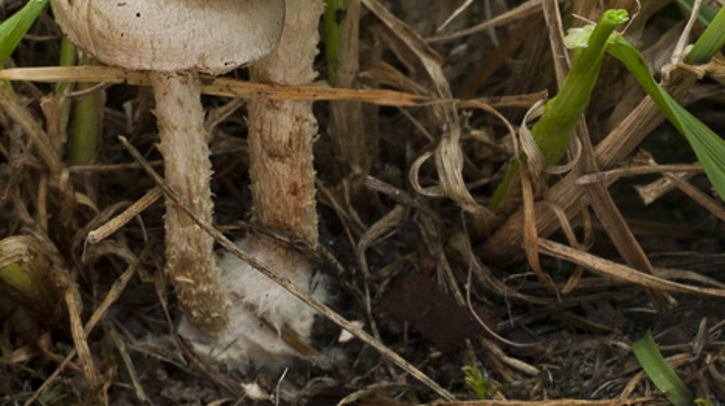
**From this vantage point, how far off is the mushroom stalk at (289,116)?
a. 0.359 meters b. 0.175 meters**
b.

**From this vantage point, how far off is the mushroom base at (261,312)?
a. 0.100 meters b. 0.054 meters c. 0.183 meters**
c.

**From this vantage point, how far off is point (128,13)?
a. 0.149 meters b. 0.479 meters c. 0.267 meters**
a.

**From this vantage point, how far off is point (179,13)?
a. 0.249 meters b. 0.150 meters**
b.

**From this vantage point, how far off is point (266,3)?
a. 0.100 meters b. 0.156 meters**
b.

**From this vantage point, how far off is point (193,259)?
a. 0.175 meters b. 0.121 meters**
a.

